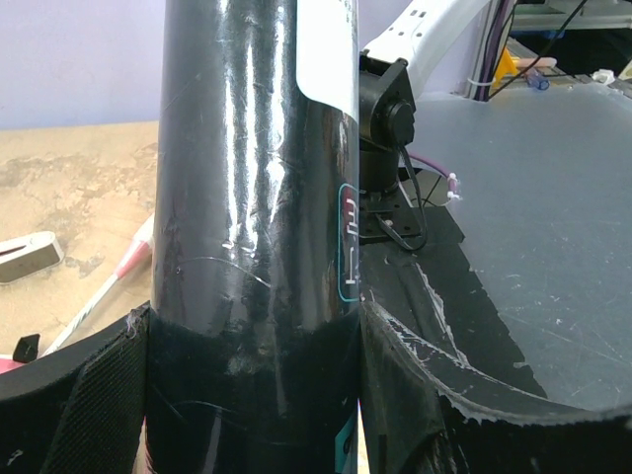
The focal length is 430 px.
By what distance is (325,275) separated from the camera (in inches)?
4.38

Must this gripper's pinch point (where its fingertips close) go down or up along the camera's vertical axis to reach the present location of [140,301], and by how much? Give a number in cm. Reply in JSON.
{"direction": "down", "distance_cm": 3.3}

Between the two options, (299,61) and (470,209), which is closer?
(299,61)

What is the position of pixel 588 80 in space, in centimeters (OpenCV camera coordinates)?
(50.5, -29.2, 82.0)

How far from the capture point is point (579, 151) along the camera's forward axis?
602mm

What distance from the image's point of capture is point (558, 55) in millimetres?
1261

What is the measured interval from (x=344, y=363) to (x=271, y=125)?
2.57 inches

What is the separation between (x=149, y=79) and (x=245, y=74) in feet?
2.16

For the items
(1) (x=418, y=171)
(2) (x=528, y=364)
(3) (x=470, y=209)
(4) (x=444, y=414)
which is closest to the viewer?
(4) (x=444, y=414)

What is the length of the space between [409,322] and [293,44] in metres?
0.29

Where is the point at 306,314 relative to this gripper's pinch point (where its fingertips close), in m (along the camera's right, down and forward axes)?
(0.015, -0.007, -0.040)

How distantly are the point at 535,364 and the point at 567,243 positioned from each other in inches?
6.71

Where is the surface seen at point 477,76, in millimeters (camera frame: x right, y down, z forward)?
(268, -268, 726)

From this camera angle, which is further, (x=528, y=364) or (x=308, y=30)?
(x=528, y=364)

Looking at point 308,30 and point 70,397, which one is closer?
point 70,397

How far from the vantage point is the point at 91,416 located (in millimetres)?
89

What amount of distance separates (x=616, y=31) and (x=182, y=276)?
156.8 cm

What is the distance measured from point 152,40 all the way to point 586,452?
2.424 ft

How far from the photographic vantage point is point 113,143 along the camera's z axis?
2.031ft

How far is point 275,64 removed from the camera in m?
0.11

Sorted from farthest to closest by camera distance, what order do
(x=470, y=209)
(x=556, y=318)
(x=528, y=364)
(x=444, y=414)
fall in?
(x=470, y=209)
(x=556, y=318)
(x=528, y=364)
(x=444, y=414)

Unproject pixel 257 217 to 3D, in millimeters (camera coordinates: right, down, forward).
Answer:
(-15, -5, 105)

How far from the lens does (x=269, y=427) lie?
3.97 inches

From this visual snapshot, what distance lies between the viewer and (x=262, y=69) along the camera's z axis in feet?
0.36

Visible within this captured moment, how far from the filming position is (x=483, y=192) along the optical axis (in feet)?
1.71

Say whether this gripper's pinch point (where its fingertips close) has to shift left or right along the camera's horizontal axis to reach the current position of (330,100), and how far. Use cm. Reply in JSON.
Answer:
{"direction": "right", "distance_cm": 2.1}

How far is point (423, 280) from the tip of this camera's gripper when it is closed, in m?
0.28
